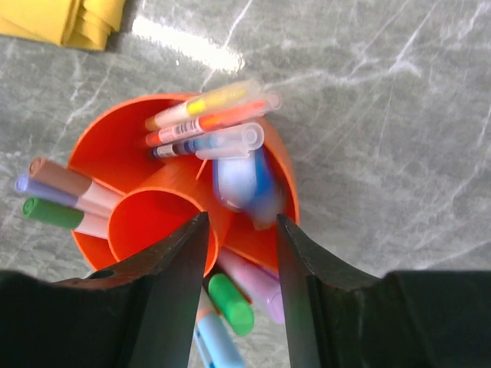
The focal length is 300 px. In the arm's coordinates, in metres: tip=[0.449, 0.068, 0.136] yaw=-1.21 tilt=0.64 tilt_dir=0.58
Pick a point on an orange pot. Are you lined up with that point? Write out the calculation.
Orange pot: pixel (100, 146)
Going straight down, the gripper lands at: (246, 208)
Offset right in the picture ≈ -0.095 m
Offset up in the picture ≈ 0.031 m
Picture right, in the arm's axes = (cos(yaw), sin(yaw)) = (cos(-1.21), sin(-1.21)) = (0.353, -0.936)
Picture up, in the arm's axes = (-sin(yaw), cos(yaw)) = (0.936, 0.353)
Move = offset right * picture right + offset up * picture up = -0.095 * (0.353, -0.936) + 0.031 * (0.936, 0.353) = (-0.005, 0.100) m
Goal = tip + move = (0.449, 0.068) + (-0.005, 0.100) = (0.444, 0.168) m
Distance to move = sqrt((-0.005)^2 + 0.100^2) = 0.100 m
Lined up (within 0.02 m)? 0.100 >= 0.02, so no
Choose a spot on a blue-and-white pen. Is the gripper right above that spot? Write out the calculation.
Blue-and-white pen: pixel (239, 182)
Going straight down, the gripper lands at: (246, 208)
Offset right in the picture ≈ -0.003 m
Offset up in the picture ≈ 0.016 m
Picture right, in the arm's axes = (cos(yaw), sin(yaw)) = (cos(-1.21), sin(-1.21)) = (0.353, -0.936)
Picture up, in the arm's axes = (-sin(yaw), cos(yaw)) = (0.936, 0.353)
Move = offset right * picture right + offset up * picture up = -0.003 * (0.353, -0.936) + 0.016 * (0.936, 0.353) = (0.014, 0.008) m
Goal = tip + move = (0.449, 0.068) + (0.014, 0.008) = (0.463, 0.076) m
Distance to move = sqrt(0.014^2 + 0.008^2) = 0.016 m
Lined up (within 0.02 m)? 0.016 < 0.02, so yes
